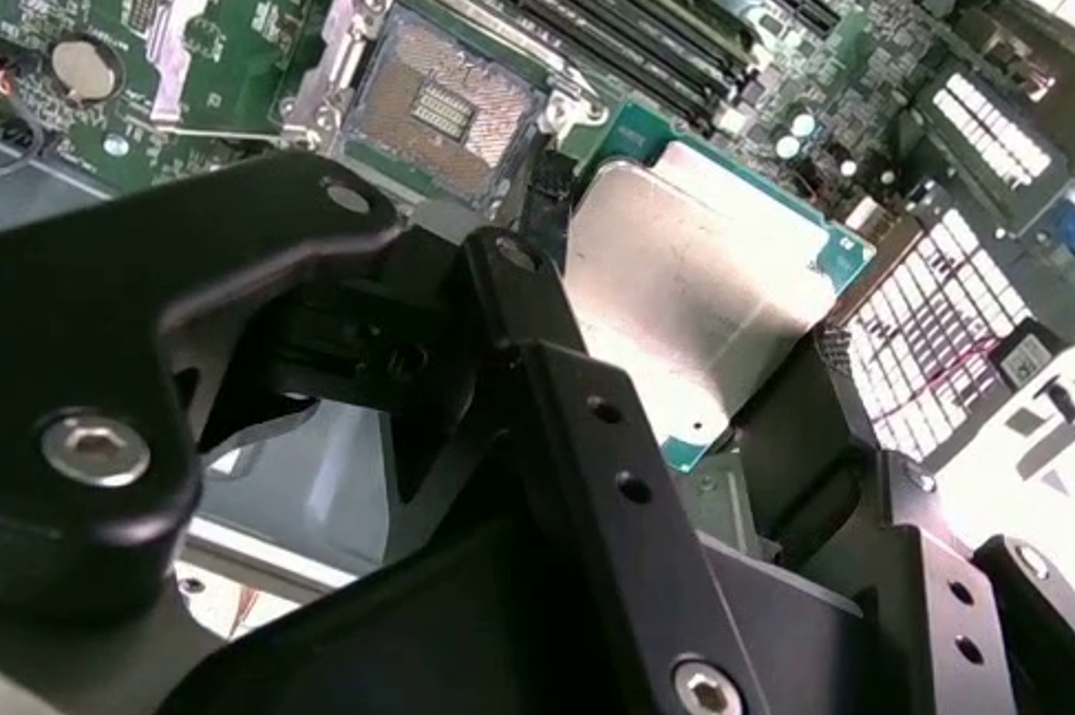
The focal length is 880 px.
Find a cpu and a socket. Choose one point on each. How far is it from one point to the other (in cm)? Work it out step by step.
Cpu: pixel (709, 281), depth ≈ 15.0 cm
Socket: pixel (451, 98), depth ≈ 30.9 cm
Difference across the image ≈ 12.4 cm
Depth difference = 30.9 - 15.0 = 15.9 cm
Straight-line distance = √(difference across the image² + depth difference²) = √(12.4² + 15.9²) = 20.2 cm
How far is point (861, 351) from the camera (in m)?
0.397
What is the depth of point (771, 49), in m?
0.300
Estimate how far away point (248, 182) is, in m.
0.099
